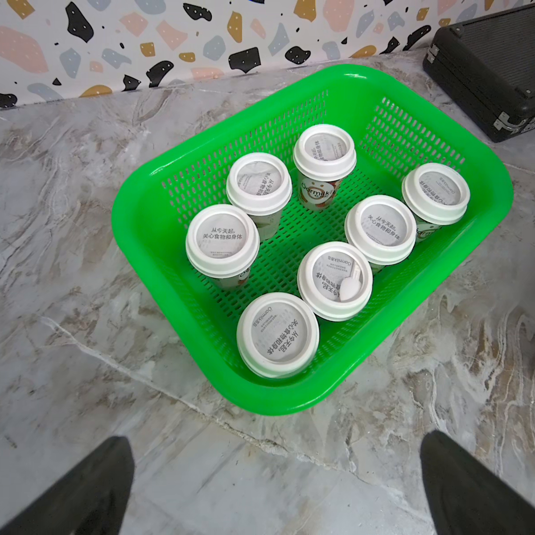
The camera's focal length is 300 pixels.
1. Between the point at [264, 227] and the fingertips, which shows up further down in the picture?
the fingertips
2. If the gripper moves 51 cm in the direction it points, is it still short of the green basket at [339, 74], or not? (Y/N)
N
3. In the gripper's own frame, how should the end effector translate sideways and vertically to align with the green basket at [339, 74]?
right: 8.2 cm and up: 13.3 cm
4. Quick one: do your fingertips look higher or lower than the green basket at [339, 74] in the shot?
lower
